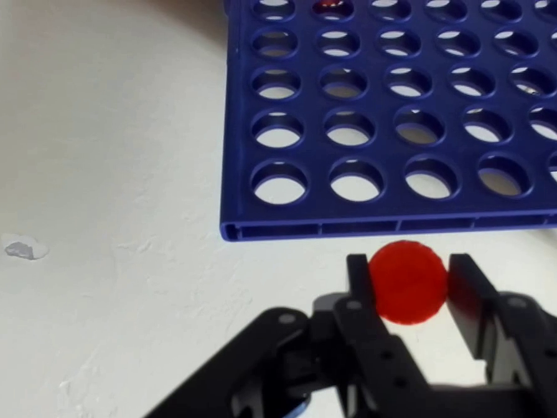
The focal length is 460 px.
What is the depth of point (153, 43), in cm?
35.6
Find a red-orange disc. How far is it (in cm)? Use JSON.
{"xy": [407, 286], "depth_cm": 16.3}
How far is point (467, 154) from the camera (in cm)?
21.7
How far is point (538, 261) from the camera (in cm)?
75.4
